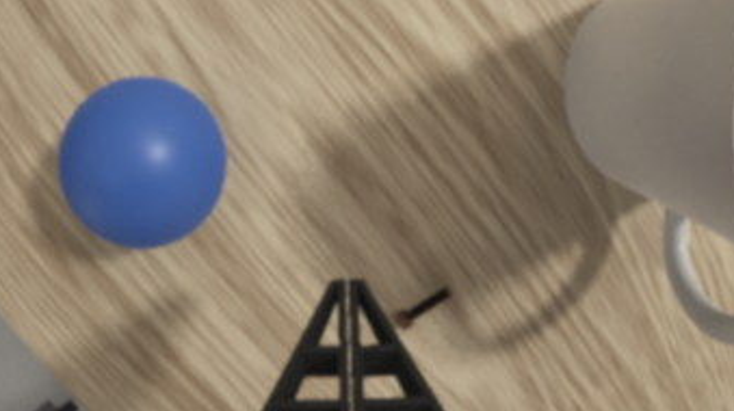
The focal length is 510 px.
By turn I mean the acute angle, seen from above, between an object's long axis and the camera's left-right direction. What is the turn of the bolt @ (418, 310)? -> 36 degrees
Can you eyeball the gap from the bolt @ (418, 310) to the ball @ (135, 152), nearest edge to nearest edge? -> 8.0 centimetres
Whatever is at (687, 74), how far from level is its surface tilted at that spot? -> 90 degrees
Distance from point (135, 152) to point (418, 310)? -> 11.9 centimetres
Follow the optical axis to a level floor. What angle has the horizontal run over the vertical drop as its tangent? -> 15 degrees
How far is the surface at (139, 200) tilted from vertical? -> 65 degrees
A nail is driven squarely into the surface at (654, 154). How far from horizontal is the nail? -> 0 degrees
